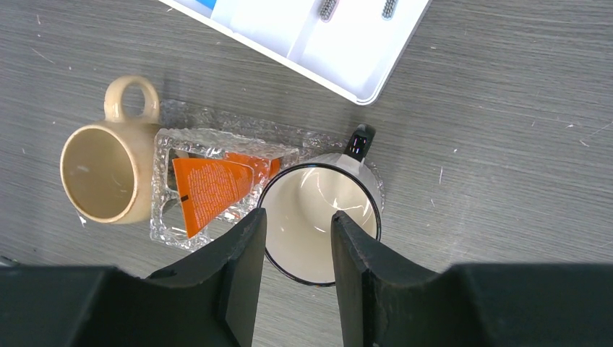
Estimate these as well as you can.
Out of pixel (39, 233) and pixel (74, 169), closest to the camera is pixel (74, 169).
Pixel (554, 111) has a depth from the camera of 25 centimeters.
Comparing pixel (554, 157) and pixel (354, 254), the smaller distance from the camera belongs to pixel (354, 254).
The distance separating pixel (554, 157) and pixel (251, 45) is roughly 27 centimeters.
